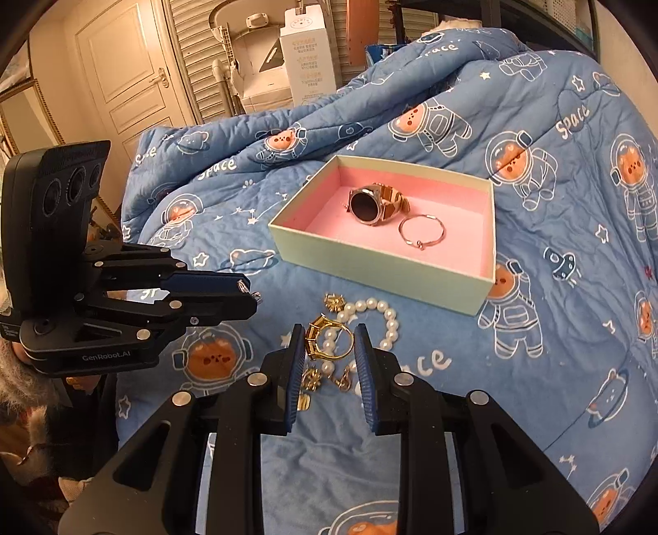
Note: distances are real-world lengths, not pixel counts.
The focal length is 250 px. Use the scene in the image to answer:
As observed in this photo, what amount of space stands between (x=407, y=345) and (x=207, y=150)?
39.2cm

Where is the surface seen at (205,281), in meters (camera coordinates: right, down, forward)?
(-0.079, 0.010, 0.148)

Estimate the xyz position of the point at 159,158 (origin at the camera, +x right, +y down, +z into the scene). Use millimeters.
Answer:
(-279, -177, 322)

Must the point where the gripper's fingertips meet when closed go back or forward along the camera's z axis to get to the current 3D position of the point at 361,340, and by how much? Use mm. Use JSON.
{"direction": "back", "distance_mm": 21}

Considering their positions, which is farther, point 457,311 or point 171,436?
point 457,311

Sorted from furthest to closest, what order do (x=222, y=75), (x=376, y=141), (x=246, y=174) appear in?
(x=222, y=75)
(x=246, y=174)
(x=376, y=141)

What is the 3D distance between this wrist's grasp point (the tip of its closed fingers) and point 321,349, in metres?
0.067

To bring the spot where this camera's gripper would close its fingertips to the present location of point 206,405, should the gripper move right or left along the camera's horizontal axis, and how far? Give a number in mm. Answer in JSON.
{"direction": "left", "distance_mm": 42}

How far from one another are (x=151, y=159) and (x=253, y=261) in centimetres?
28.8

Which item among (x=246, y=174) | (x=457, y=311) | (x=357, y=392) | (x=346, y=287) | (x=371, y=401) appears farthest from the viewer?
(x=246, y=174)

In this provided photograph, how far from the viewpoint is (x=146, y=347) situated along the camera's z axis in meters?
0.086

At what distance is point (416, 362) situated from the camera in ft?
0.560

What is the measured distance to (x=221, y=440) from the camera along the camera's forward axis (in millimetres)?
50

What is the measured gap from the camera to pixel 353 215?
11.48 inches

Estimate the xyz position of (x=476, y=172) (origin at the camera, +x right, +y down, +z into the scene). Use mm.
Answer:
(188, -118, 266)

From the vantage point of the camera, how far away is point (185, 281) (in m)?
0.142

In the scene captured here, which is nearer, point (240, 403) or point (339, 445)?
point (240, 403)

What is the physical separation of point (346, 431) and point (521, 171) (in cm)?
32.8

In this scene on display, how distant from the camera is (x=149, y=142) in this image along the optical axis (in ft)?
1.087

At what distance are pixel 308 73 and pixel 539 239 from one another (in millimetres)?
588

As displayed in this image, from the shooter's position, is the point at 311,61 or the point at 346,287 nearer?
the point at 346,287

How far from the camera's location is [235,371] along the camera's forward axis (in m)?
0.180

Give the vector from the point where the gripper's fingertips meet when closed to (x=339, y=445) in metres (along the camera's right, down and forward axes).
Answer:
(0.006, 0.085, 0.009)

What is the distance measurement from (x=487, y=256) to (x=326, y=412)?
0.599ft

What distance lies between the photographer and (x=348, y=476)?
123mm

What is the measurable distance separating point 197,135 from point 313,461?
0.445 meters

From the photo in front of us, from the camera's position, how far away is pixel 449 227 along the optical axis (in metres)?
0.257
